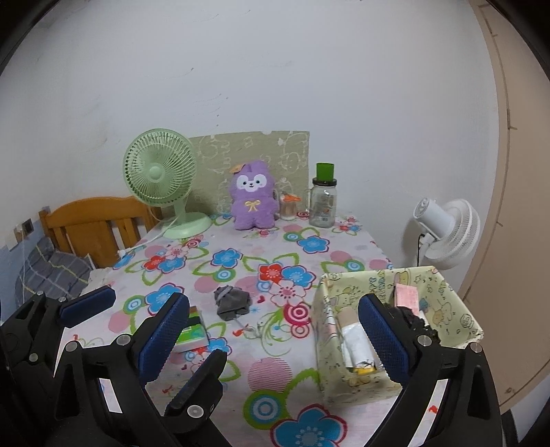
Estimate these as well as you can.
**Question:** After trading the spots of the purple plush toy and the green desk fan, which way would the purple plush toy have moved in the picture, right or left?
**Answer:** Left.

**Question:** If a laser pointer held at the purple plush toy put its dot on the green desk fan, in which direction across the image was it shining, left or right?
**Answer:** Left.

